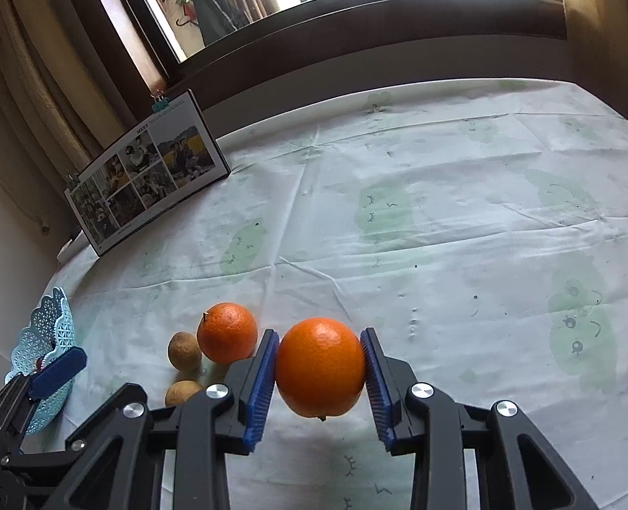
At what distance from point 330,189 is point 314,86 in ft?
1.652

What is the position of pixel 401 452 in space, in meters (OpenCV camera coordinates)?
(0.023, 0.053, 0.061)

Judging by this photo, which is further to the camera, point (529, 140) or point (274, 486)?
point (529, 140)

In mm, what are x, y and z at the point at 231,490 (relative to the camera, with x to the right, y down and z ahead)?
(-46, 126, 111)

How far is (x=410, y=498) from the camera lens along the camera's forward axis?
0.084 meters

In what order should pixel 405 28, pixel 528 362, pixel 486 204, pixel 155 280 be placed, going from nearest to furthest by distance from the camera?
1. pixel 528 362
2. pixel 486 204
3. pixel 155 280
4. pixel 405 28

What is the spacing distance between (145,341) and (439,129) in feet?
1.186

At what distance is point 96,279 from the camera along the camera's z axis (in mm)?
354

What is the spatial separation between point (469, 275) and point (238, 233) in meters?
0.204

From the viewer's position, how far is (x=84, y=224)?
0.382 meters

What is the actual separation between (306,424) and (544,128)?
352 mm

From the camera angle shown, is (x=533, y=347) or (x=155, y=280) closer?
(x=533, y=347)

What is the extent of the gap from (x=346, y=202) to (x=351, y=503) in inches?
8.42

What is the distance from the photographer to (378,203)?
0.728 ft

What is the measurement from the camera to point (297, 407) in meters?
0.098

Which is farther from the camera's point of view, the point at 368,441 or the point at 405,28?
the point at 405,28

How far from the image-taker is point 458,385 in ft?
0.369

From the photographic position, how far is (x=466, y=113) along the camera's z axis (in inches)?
10.99

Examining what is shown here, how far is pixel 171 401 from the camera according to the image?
0.452 ft

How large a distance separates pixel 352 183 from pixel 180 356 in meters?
0.200

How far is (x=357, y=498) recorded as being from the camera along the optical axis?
9.3 cm

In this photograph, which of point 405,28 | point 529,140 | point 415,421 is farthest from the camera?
point 405,28

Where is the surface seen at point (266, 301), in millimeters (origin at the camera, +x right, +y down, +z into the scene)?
(-33, 32, 195)
